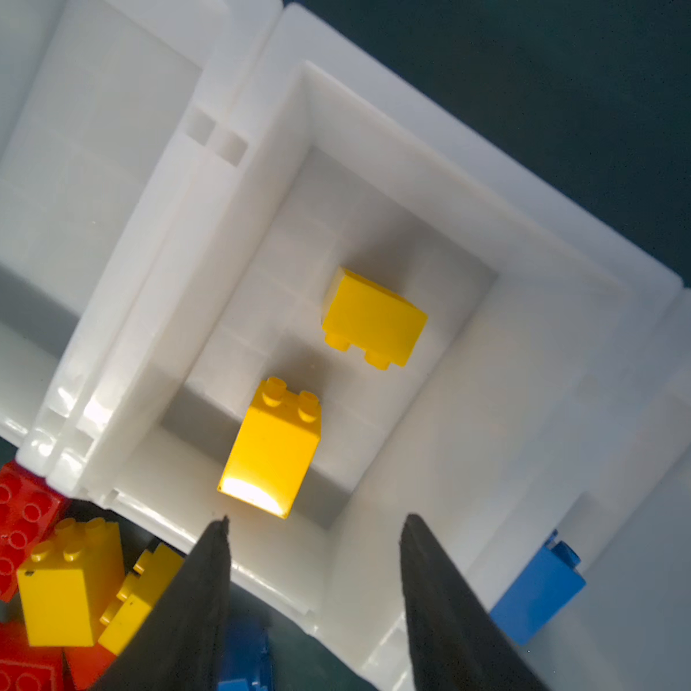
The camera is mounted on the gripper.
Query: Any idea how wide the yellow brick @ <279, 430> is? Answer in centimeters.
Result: 3.2 centimeters
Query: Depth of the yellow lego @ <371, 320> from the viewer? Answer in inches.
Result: 5.5 inches
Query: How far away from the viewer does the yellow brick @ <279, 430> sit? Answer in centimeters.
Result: 15.8 centimeters
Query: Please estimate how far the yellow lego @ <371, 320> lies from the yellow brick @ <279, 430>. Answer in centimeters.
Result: 5.7 centimeters
